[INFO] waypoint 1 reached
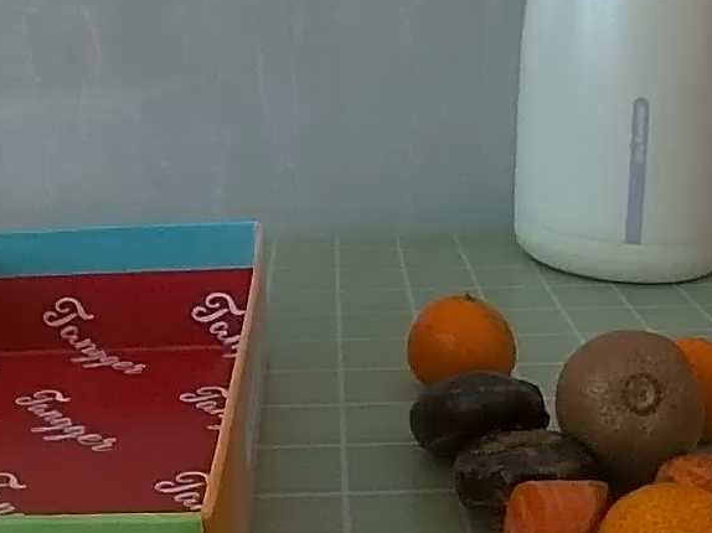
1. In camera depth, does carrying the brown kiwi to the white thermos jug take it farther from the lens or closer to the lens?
farther
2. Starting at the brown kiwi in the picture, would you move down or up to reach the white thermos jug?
up
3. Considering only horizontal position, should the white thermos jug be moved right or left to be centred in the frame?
left
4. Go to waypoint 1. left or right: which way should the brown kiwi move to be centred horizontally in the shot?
left
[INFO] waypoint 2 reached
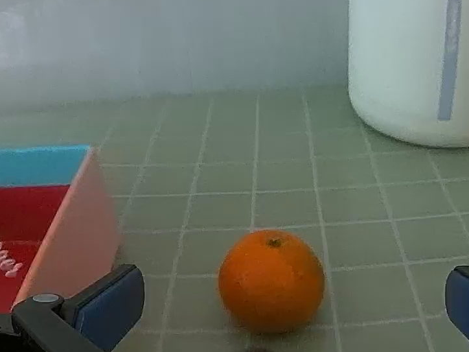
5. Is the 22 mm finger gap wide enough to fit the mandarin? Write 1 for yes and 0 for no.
0
